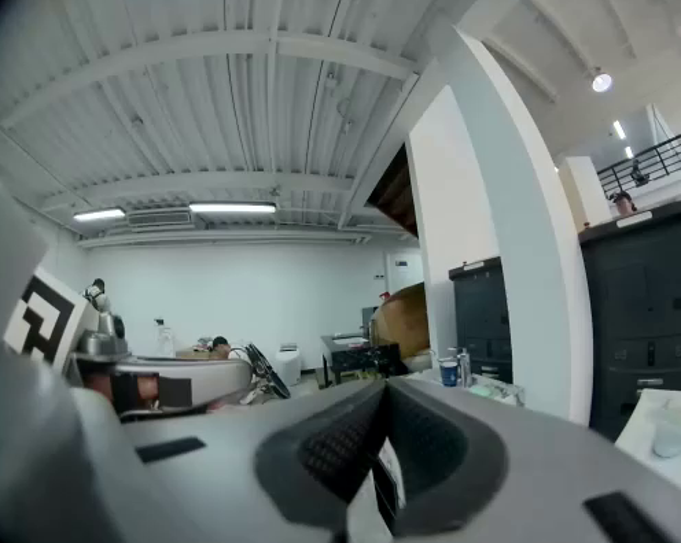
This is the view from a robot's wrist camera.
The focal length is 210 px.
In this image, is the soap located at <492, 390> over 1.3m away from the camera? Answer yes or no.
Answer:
no
